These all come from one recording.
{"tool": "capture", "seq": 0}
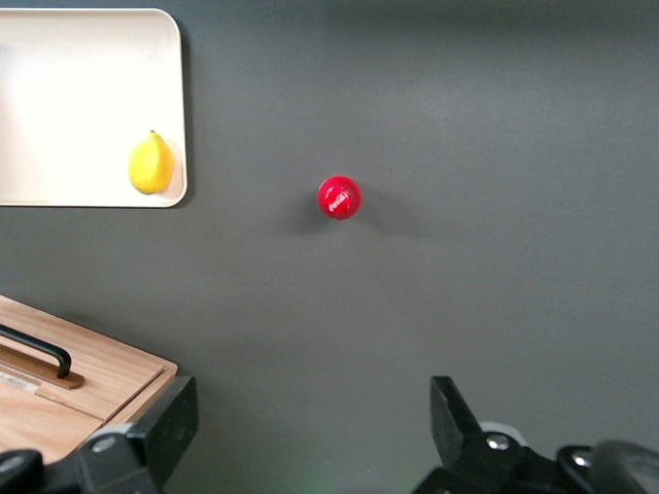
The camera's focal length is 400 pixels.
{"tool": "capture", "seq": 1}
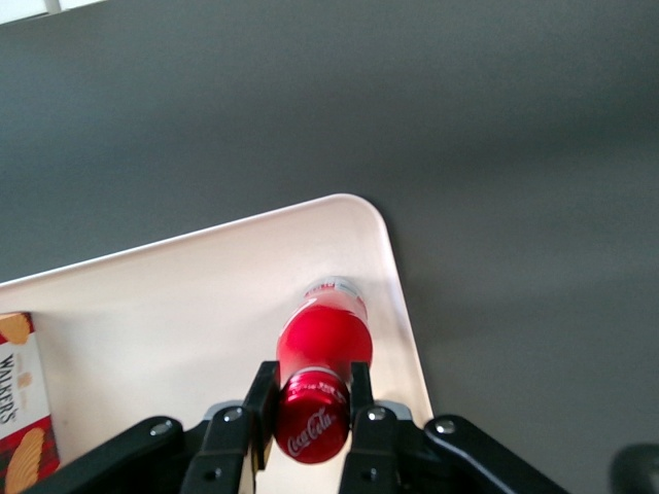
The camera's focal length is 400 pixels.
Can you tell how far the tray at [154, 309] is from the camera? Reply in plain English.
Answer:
The tray at [154, 309] sits 31.6 cm from the camera.
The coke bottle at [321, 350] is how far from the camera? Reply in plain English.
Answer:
The z-distance from the camera to the coke bottle at [321, 350] is 16.5 cm.
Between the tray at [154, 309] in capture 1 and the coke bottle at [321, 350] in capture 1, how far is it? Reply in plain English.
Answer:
The direct distance between the coke bottle at [321, 350] in capture 1 and the tray at [154, 309] in capture 1 works out to 20.5 cm.
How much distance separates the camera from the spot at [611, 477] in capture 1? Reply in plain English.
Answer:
The estimated depth of the spot at [611, 477] in capture 1 from the camera is 31.3 cm.
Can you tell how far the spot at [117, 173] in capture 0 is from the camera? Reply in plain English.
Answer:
The scene depth at the spot at [117, 173] in capture 0 is 56.5 cm.
